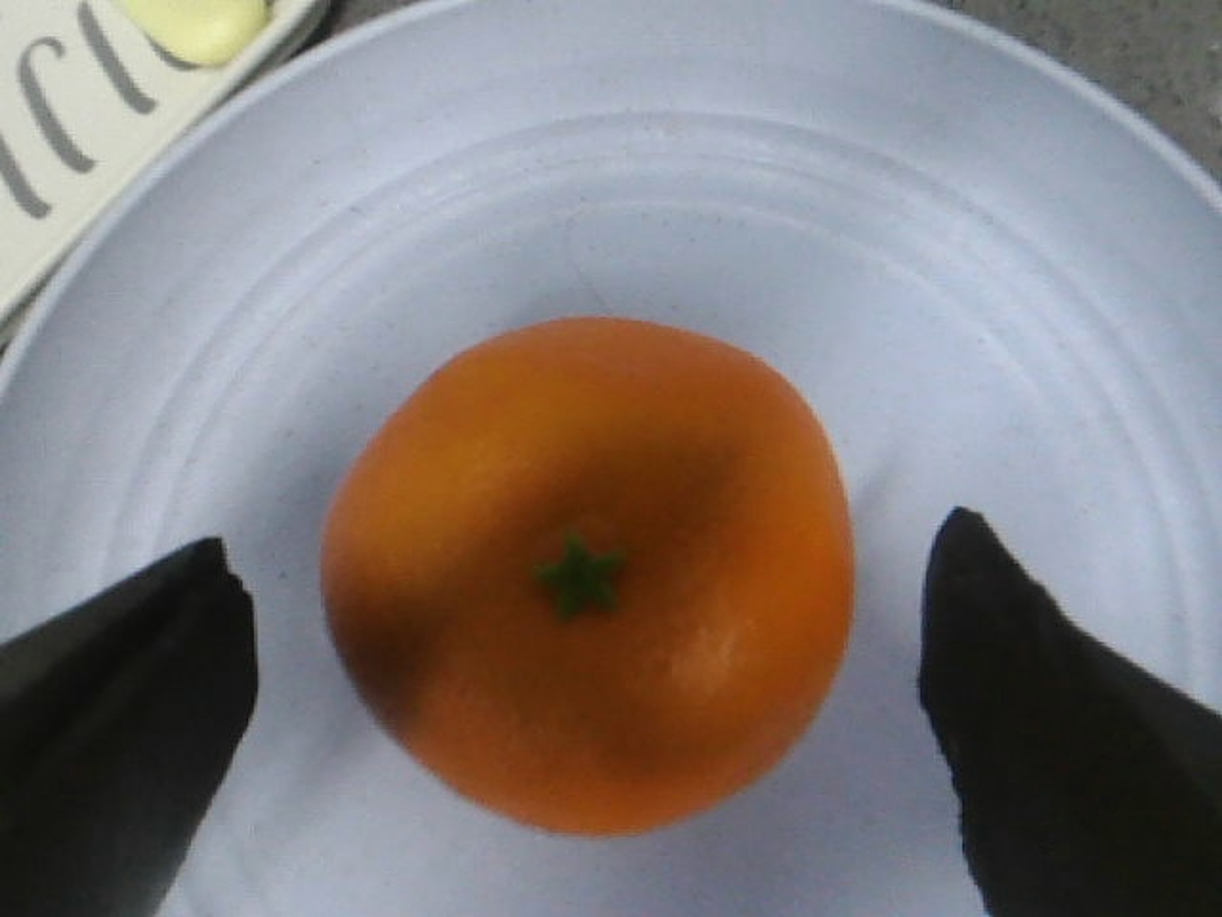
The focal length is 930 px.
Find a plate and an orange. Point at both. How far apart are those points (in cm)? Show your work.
Plate: at (867, 191), depth ≈ 17.7 cm
Orange: at (587, 545), depth ≈ 11.1 cm
Gap in the image plane ≈ 7.7 cm
Depth gap = 17.7 - 11.1 = 6.6 cm
Total distance = √(gap in the image plane² + depth gap²) = √(7.7² + 6.6²) = 10.1 cm
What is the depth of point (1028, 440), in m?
0.17
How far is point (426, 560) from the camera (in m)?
0.11
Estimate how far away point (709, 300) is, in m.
0.18
